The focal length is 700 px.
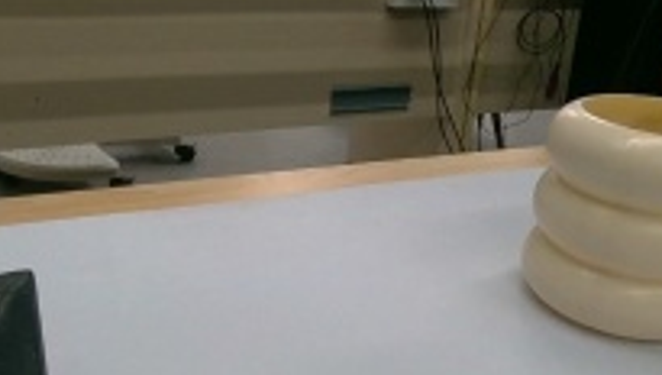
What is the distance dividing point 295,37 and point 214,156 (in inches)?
32.20

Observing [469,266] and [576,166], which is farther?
[469,266]

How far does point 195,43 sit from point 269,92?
0.202 meters

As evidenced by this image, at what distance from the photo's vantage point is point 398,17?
5.423ft

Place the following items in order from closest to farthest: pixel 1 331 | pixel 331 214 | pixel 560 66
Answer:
pixel 1 331 → pixel 331 214 → pixel 560 66

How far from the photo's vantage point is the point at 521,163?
2.089 ft

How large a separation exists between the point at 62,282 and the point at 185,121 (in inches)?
47.95

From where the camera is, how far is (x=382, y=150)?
1.778m

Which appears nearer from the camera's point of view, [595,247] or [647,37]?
[595,247]

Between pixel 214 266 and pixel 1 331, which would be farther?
pixel 214 266

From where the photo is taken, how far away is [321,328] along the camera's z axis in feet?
1.083

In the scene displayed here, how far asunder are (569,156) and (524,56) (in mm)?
1583

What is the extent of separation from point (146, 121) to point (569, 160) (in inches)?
50.42

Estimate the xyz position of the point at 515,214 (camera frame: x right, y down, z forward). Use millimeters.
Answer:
(123, 19, 478)

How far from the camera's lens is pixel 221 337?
316mm

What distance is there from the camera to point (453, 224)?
0.455 metres

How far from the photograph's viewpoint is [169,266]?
37.6 cm

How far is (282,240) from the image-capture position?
1.358ft

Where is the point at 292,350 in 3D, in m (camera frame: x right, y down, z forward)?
(-0.018, 0.074, 0.311)

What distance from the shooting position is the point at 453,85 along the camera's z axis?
1779 millimetres

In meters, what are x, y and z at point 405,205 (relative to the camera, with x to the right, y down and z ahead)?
(0.050, 0.013, 0.481)

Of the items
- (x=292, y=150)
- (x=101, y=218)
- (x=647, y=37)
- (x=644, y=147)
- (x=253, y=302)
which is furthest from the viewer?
(x=292, y=150)

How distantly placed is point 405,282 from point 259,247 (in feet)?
0.288
